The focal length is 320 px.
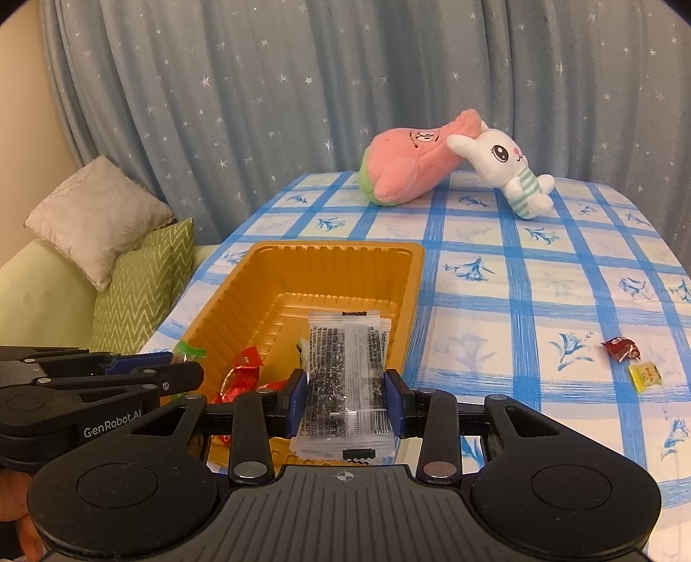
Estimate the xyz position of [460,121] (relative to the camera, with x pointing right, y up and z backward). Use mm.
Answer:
(185, 284, -437)

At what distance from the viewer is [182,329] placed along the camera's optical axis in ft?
1.32

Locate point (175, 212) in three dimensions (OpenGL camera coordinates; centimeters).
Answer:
(-62.7, 32.1, -105.5)

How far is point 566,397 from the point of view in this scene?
23.8 centimetres

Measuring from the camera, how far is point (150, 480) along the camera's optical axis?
0.05 metres

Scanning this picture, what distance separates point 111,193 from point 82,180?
147mm

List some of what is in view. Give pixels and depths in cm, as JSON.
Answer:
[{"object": "checked table", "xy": [540, 277], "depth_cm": 35.9}, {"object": "tray", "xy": [328, 260], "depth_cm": 37.9}]

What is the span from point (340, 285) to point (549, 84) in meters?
0.62

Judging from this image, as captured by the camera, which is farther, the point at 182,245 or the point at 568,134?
the point at 182,245

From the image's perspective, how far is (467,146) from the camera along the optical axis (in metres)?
0.43

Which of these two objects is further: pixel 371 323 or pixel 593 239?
pixel 593 239

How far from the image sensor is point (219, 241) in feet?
3.78

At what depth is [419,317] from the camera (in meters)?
0.35

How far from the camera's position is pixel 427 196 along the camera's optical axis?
1.904 feet

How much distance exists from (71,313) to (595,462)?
1213mm

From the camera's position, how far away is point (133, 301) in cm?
76.8

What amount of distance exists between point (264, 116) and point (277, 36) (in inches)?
9.11

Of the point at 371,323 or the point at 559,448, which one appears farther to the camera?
the point at 371,323
